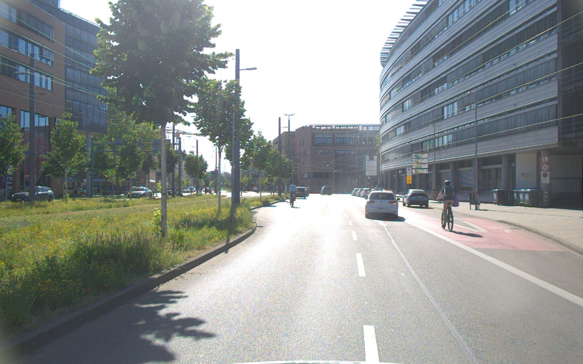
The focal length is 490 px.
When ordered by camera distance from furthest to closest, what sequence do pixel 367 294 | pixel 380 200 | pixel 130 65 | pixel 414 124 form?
pixel 414 124 > pixel 380 200 > pixel 130 65 > pixel 367 294

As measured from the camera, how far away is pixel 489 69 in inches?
1810

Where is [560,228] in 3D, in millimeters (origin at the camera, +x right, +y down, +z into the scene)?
(9944, 1769, 18439)

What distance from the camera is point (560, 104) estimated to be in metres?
35.7

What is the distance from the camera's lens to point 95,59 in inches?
421

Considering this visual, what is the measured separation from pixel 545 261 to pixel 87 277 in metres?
9.26

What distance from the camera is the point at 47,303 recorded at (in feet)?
17.5

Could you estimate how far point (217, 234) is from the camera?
39.8 feet

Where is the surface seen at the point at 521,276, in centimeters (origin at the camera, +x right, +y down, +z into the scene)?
(403, 166, 877)

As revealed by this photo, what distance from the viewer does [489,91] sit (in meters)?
46.1

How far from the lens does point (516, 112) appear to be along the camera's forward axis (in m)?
41.2

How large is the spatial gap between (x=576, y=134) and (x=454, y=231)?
21397mm

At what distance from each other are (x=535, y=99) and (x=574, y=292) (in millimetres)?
35059

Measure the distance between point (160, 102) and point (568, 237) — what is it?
41.7ft

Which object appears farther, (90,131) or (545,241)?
(90,131)

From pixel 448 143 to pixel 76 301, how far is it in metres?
53.7

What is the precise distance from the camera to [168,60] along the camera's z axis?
10356mm

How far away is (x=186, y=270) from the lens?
27.0ft

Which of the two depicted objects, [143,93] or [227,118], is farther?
[227,118]

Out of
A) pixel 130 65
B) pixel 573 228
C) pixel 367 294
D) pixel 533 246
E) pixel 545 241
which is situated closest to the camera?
pixel 367 294

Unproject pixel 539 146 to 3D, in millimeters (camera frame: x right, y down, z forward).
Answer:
(18839, -2371, 37989)

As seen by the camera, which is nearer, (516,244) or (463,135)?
(516,244)

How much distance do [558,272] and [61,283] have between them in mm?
8454
